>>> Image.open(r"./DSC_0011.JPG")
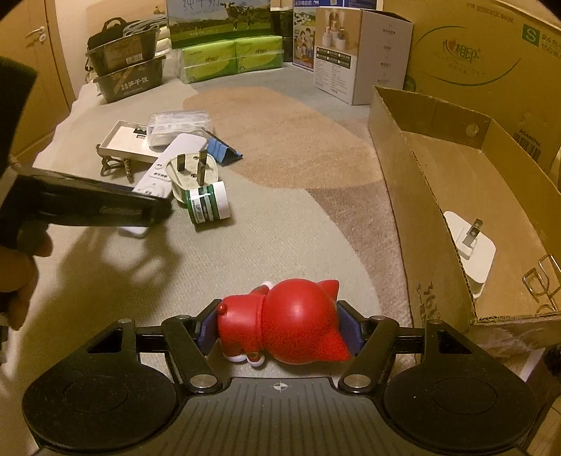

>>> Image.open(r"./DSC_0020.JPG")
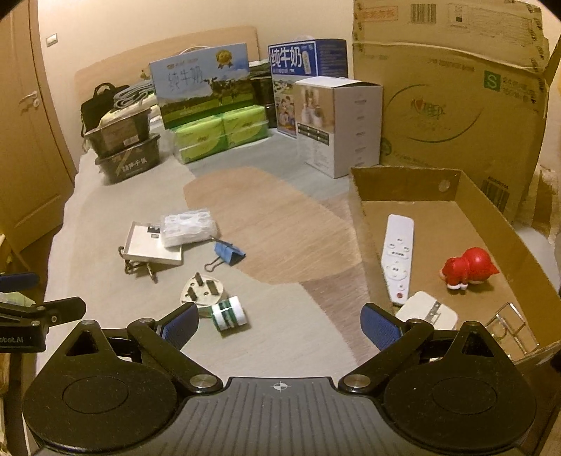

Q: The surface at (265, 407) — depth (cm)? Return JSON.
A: {"answer_cm": 4.8}
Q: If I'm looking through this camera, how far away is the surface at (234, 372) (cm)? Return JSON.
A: {"answer_cm": 23.1}
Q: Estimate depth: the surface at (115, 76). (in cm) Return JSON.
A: {"answer_cm": 115.6}
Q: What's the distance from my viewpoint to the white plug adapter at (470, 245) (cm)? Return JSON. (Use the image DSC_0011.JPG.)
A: {"answer_cm": 15.0}
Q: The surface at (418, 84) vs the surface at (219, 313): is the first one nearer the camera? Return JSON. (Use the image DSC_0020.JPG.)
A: {"answer": false}
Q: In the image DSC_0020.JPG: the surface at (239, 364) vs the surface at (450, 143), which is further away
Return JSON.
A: {"answer": "surface at (450, 143)"}
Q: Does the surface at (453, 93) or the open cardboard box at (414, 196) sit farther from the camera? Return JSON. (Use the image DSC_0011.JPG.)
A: {"answer": "surface at (453, 93)"}
